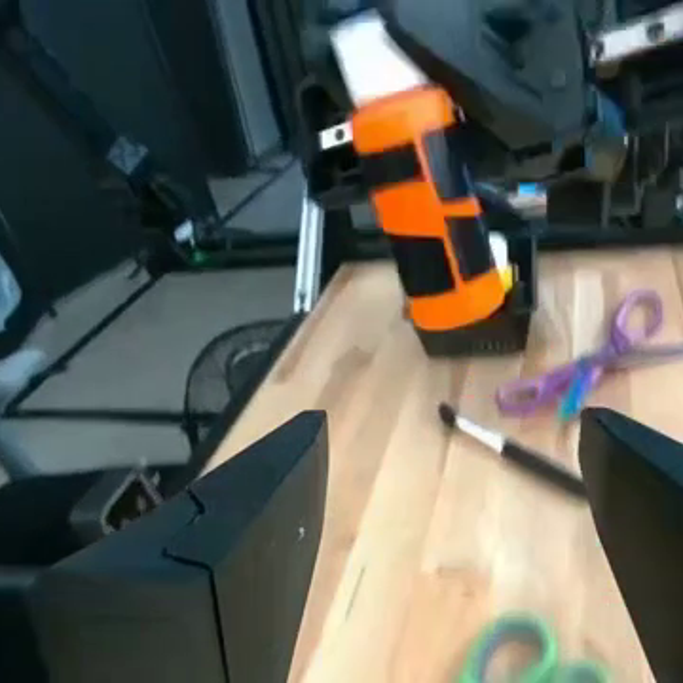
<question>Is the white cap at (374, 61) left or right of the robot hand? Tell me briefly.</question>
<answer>With respect to the fingers, the white cap at (374, 61) is located on the left.</answer>
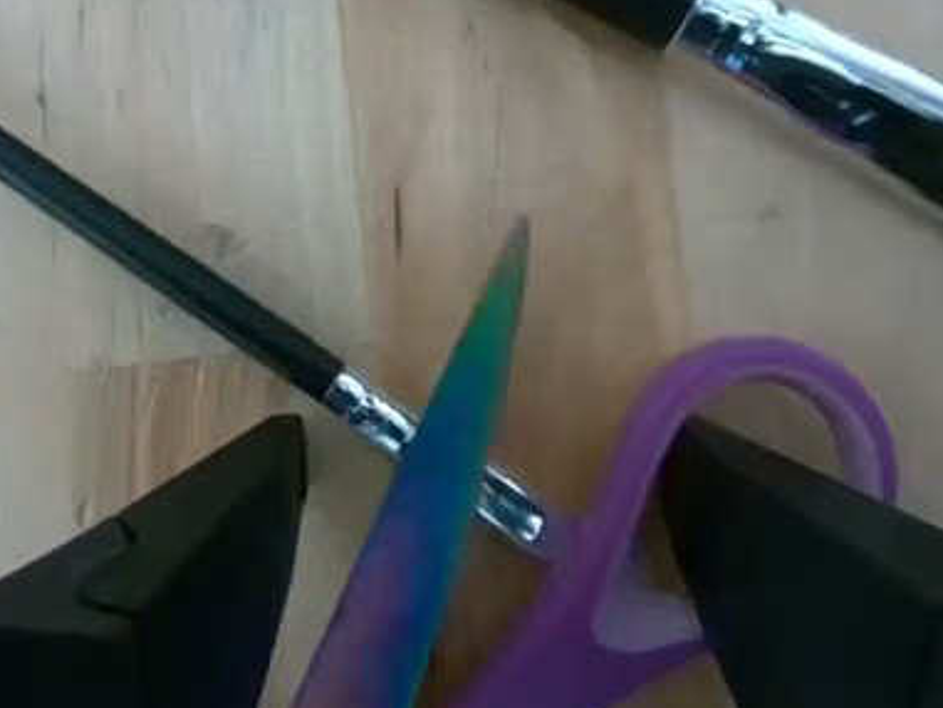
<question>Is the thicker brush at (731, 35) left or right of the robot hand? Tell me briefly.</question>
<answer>With respect to the fingers, the thicker brush at (731, 35) is located on the right.</answer>
